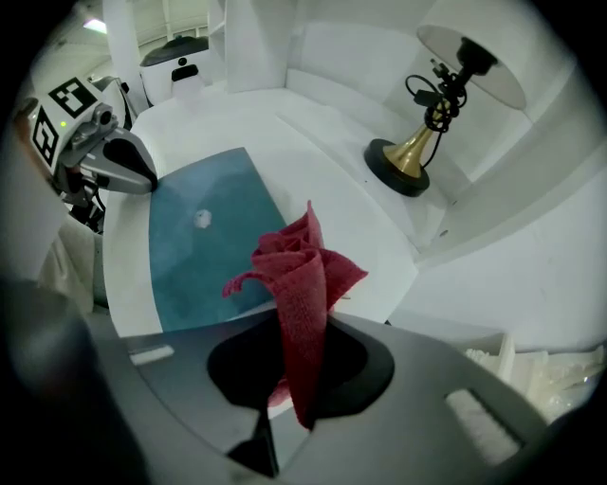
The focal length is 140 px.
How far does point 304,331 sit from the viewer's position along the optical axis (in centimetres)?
7.6

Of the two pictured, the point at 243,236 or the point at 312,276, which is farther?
the point at 243,236

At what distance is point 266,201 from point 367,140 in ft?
0.858

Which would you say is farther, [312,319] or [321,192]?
[321,192]

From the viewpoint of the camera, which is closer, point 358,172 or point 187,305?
point 187,305

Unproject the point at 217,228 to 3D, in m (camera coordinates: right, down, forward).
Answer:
(-0.093, -0.010, 0.134)

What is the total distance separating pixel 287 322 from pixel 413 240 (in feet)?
0.651

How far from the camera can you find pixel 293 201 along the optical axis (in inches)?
6.80

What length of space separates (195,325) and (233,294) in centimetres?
4.7

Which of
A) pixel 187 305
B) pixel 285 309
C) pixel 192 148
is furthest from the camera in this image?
pixel 192 148

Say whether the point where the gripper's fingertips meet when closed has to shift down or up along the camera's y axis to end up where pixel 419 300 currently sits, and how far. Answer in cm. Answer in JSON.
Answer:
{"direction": "down", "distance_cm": 4.3}

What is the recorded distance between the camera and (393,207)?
0.188 m

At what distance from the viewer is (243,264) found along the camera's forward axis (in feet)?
0.412

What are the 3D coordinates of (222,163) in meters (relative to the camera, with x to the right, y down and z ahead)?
(-0.119, -0.106, 0.171)

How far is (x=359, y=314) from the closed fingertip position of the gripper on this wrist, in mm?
71

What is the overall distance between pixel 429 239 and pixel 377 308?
13.3 cm

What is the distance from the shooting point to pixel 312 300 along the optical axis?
0.248 ft

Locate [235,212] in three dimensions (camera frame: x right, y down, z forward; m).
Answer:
(-0.078, -0.028, 0.145)

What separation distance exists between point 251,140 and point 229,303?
0.252 m

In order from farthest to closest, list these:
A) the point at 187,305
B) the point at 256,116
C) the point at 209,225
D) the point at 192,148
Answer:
the point at 256,116, the point at 192,148, the point at 209,225, the point at 187,305

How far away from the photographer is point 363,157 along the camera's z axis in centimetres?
22.5

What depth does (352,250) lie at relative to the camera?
16.0cm

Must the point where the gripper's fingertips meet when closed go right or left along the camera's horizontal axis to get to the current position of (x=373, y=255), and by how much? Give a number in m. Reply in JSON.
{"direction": "right", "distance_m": 0.086}

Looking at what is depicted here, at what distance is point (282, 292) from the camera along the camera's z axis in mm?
77

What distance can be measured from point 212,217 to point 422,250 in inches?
10.69

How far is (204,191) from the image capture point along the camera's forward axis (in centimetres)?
14.8

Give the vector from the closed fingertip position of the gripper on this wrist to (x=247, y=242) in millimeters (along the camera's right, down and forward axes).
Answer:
(-52, -49, 28)
